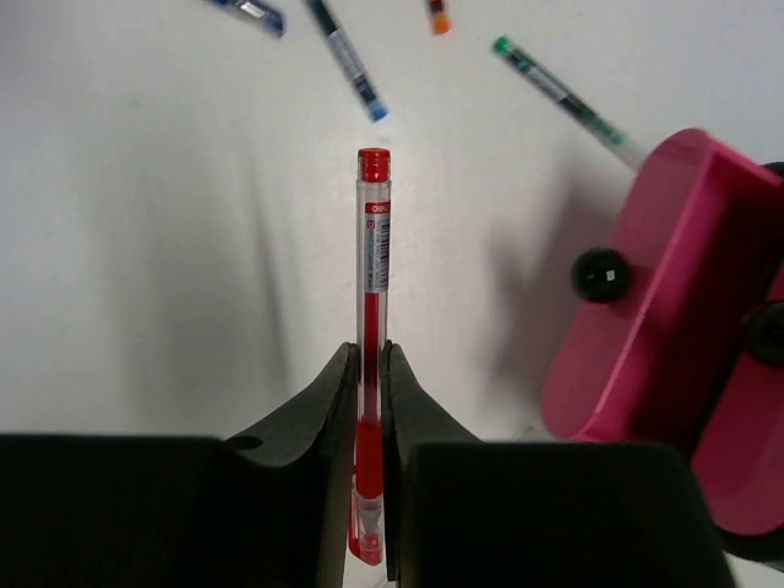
<question>Quick check: how far is the pen at (338, 43) from the black knob at (600, 270)?
[A] 87.6 cm
[B] 42.6 cm
[C] 20.7 cm
[D] 10.1 cm</question>
<answer>[C] 20.7 cm</answer>
<question>Can I get the width of the black knob at (600, 270)?
[A] 3.0 cm
[B] 1.8 cm
[C] 5.1 cm</question>
<answer>[A] 3.0 cm</answer>
<question>For my depth test, please say which of the pen at (338, 43) and the black knob at (600, 270) is the farther object.
[A] the pen
[B] the black knob</question>
<answer>[A] the pen</answer>
